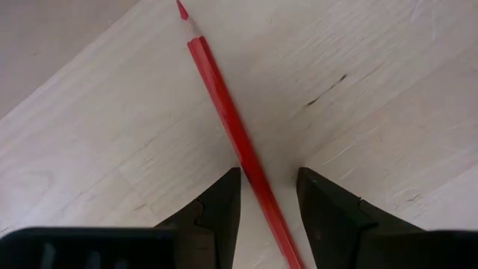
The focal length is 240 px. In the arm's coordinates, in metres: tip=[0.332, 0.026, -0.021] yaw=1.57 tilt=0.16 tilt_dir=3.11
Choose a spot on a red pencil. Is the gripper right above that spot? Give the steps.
Red pencil: pixel (223, 112)
Going straight down, the gripper lands at: (263, 179)
Offset right in the picture ~ -0.017 m
Offset up in the picture ~ 0.032 m
Picture right, in the arm's axes = (cos(yaw), sin(yaw)) = (cos(1.57), sin(1.57)) = (0.001, 1.000)
Picture up, in the arm's axes = (-sin(yaw), cos(yaw)) = (-1.000, 0.001)
Move = offset right * picture right + offset up * picture up = -0.017 * (0.001, 1.000) + 0.032 * (-1.000, 0.001) = (-0.032, -0.017) m
Goal = tip + move = (0.332, 0.026) + (-0.032, -0.017) = (0.300, 0.009) m
Distance to move = sqrt((-0.032)**2 + (-0.017)**2) = 0.036 m
Lined up (within 0.02 m)? 0.036 >= 0.02, so no
